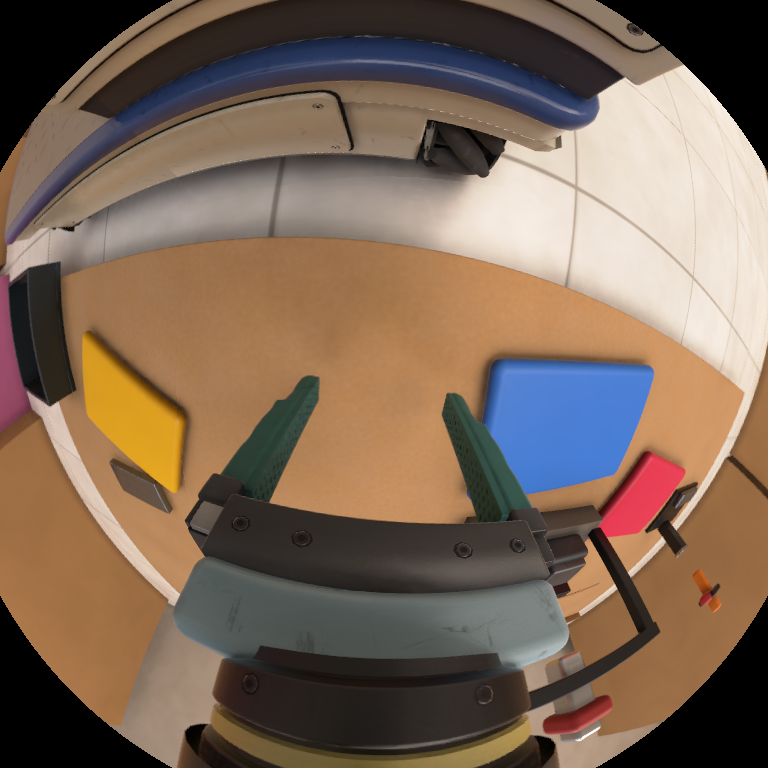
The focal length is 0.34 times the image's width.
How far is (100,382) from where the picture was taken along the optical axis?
0.631 feet

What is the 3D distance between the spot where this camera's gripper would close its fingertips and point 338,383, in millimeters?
55

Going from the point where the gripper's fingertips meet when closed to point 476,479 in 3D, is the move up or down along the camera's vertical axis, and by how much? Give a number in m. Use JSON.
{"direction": "down", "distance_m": 0.032}

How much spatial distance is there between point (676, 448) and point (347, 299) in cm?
58.3

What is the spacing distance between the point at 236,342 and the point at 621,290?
0.417 m

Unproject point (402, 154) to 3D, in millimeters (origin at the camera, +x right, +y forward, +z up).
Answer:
(13, 131, 155)

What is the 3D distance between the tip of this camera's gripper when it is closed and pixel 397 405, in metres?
0.051

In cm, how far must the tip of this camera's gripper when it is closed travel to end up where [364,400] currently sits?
4.9

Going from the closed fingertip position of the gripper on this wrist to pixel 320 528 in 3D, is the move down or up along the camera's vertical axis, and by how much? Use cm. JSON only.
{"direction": "down", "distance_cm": 2.5}

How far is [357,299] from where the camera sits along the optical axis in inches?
7.23

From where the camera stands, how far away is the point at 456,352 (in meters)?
0.198

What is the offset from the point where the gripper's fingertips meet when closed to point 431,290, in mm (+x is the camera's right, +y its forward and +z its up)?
(35, 12, 75)

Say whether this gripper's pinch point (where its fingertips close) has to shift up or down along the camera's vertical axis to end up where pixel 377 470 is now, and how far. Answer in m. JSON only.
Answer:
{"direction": "down", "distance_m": 0.075}

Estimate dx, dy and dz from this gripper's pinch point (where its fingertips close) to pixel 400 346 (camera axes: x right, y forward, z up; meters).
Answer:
(0.014, 0.029, 0.036)

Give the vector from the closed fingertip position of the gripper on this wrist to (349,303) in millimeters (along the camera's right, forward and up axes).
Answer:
(-24, 17, 66)

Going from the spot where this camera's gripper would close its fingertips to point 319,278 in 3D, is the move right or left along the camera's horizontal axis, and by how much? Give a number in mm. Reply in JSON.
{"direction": "left", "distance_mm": 46}

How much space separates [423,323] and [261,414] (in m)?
0.161

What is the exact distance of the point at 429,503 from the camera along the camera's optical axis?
26.2 centimetres

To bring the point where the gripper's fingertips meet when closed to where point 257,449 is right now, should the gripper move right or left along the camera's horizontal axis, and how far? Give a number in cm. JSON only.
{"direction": "left", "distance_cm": 4.6}

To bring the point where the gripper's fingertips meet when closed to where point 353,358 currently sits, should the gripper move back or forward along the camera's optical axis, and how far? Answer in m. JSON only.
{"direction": "forward", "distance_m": 0.033}
